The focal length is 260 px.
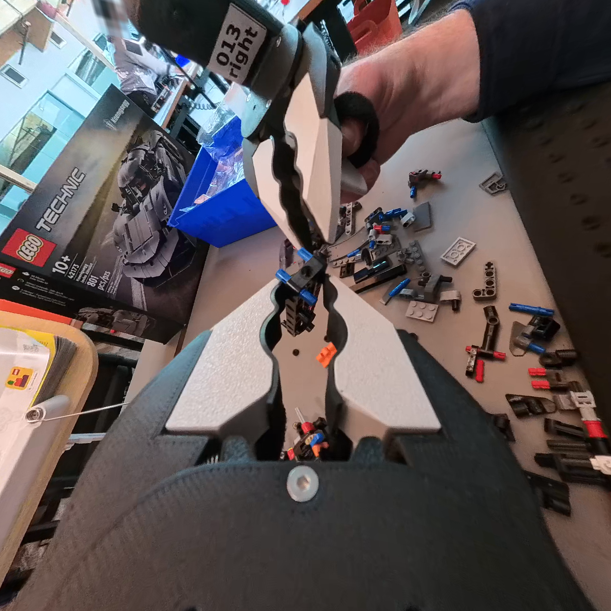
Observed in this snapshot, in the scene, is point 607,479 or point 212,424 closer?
point 212,424

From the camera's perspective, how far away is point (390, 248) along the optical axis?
27.1 cm

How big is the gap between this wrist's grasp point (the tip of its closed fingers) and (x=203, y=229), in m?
0.39

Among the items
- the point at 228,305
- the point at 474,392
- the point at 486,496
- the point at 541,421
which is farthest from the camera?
the point at 228,305

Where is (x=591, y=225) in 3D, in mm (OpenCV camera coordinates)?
(182, -51, 163)

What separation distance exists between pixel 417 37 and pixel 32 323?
0.41 metres

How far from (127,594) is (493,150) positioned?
352 mm

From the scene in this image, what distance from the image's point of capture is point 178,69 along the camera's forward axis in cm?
239.6

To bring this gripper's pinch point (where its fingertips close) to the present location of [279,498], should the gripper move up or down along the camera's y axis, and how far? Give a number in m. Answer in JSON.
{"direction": "down", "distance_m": 0.051}

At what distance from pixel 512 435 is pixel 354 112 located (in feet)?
0.73

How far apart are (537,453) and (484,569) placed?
0.16 m

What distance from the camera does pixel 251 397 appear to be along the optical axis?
0.07m

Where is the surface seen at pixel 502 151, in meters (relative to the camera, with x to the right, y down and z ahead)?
(0.173, -0.135, 0.225)

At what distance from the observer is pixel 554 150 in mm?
193

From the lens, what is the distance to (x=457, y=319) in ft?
0.69

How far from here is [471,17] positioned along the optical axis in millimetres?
182

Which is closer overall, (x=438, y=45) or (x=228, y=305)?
(x=438, y=45)

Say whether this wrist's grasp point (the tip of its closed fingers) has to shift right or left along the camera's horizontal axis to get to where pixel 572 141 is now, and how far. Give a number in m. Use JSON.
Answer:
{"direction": "right", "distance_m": 0.197}

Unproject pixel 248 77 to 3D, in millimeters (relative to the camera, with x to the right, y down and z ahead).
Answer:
(-44, -174, 195)

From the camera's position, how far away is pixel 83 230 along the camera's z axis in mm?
389

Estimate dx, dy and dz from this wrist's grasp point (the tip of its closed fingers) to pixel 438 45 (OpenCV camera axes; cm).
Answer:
(9.7, -17.4, 3.6)

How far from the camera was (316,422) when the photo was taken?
23.0 cm

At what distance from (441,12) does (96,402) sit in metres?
1.42

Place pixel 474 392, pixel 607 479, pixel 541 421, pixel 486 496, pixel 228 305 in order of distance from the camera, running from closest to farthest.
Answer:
pixel 486 496, pixel 607 479, pixel 541 421, pixel 474 392, pixel 228 305

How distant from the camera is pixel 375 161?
0.21 m

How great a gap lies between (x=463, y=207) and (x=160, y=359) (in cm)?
54.1
